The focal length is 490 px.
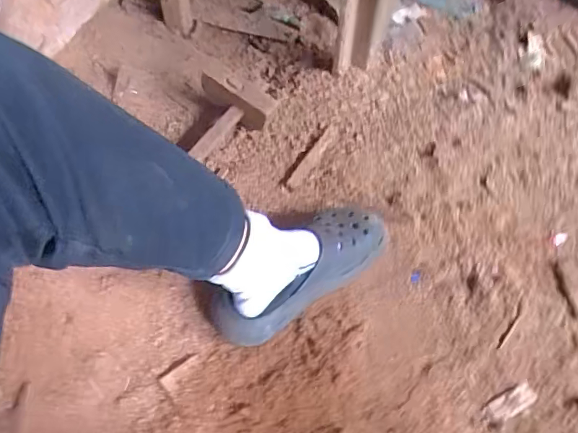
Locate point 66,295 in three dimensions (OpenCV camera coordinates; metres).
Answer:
(-0.290, 0.103, 0.633)

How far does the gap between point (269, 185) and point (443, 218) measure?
269mm

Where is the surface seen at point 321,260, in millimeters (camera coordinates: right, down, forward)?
(40, 53, 586)

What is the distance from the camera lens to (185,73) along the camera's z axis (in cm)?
90.8

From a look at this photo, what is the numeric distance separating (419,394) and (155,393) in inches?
12.26

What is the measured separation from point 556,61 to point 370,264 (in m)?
0.590

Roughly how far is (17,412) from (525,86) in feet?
3.092

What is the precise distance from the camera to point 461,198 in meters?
0.751

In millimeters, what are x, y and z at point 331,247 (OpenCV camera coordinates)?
(54, 39, 612)

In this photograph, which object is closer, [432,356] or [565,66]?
[432,356]

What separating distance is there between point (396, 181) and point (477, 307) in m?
0.229

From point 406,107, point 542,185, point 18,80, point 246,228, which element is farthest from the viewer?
point 406,107

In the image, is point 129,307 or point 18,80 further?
point 129,307

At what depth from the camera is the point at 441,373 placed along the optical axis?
0.600 metres

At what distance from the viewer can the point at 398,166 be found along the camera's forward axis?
79.1cm

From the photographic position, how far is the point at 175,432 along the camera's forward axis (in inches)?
21.39

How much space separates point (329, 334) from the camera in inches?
24.10

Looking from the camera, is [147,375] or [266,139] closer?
[147,375]

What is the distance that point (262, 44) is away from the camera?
3.216ft

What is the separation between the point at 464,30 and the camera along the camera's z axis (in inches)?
39.79

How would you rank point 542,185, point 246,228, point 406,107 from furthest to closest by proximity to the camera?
1. point 406,107
2. point 542,185
3. point 246,228

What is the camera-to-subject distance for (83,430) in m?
0.549

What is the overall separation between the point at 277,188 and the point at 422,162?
9.54 inches
